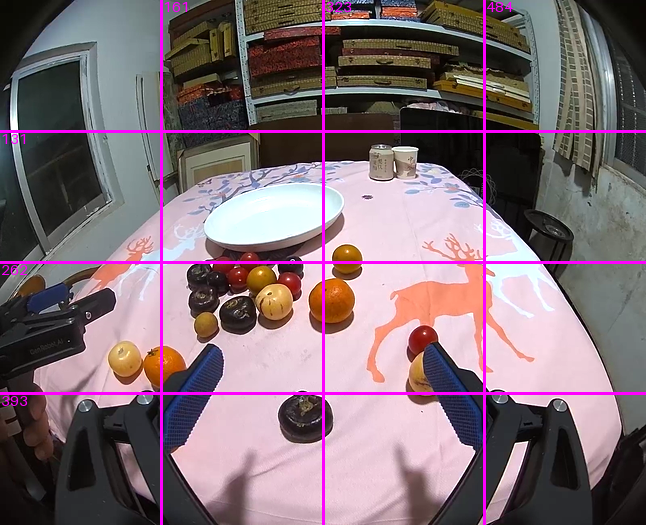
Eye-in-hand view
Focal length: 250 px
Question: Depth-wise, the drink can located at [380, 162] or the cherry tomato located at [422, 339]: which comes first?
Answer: the cherry tomato

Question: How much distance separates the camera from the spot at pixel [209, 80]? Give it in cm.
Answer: 123.8 centimeters

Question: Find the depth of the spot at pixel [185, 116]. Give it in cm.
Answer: 135.3 centimeters

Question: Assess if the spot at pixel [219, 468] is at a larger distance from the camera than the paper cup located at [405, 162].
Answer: no

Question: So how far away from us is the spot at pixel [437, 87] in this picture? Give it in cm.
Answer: 104.1 centimeters

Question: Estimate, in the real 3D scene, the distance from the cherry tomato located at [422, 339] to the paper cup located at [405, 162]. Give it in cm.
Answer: 53.1 centimeters

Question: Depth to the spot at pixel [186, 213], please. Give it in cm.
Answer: 55.1 centimeters

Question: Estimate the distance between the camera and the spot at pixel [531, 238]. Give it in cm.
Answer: 105.6 centimeters

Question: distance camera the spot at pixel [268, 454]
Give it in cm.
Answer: 15.2 centimeters

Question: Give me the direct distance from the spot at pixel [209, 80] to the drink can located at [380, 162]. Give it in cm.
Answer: 162.6 centimeters

